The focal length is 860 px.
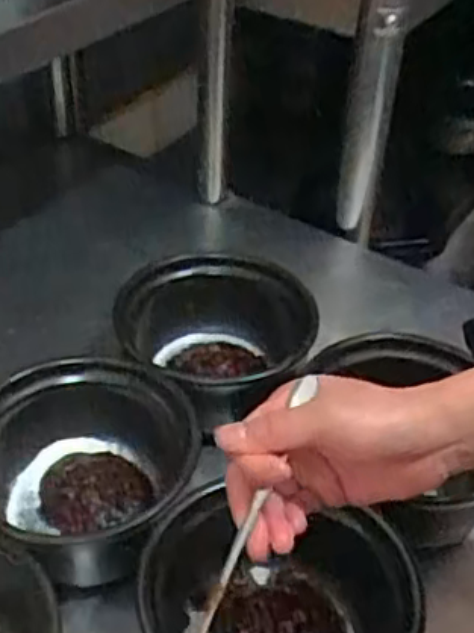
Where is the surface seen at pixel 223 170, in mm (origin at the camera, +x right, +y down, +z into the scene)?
(-17, -175, 1027)

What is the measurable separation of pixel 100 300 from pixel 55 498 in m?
0.33

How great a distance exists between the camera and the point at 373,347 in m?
0.71

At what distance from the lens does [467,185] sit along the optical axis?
4.782 feet

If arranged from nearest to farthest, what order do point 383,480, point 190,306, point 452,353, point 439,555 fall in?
point 383,480, point 439,555, point 452,353, point 190,306

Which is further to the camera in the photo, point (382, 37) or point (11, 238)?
point (11, 238)

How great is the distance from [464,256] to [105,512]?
39.16 inches

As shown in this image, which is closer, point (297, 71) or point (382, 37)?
point (382, 37)

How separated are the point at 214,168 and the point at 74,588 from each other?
586mm

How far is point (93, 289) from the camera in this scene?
3.117 ft

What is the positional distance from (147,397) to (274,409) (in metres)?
0.24

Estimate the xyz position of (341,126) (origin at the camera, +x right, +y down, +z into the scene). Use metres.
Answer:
(0.133, -0.242, 1.098)

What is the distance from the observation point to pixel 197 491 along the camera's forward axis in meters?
0.57

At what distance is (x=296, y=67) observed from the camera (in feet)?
3.11

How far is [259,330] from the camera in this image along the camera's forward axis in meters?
0.81

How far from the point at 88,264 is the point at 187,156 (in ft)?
0.69

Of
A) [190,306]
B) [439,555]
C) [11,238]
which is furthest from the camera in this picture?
[11,238]

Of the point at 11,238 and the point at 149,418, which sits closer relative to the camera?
the point at 149,418

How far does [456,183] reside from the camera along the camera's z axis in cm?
146.5

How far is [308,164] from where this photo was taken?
3.668ft

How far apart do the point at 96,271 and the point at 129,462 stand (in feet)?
1.09

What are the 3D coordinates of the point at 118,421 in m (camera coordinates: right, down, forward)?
(-0.094, 0.084, 0.680)

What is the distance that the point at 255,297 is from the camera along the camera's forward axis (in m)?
0.80
